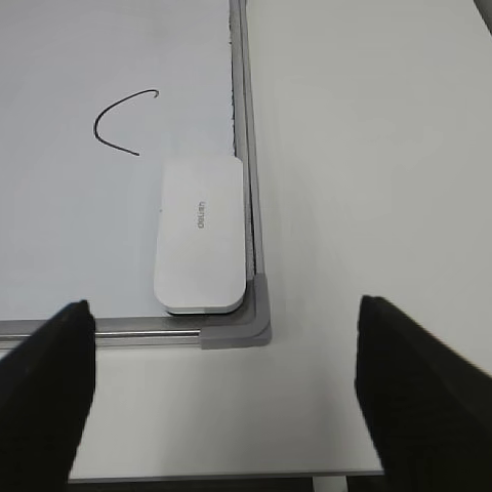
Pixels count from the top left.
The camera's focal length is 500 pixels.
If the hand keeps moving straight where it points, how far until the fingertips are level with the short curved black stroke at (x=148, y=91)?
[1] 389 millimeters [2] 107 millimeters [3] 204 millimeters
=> [1] 389 millimeters
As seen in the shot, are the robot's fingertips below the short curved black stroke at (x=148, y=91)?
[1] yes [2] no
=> [1] yes
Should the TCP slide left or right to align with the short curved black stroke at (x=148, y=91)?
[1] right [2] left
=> [2] left
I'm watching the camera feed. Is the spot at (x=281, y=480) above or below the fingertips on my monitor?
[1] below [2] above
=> [1] below
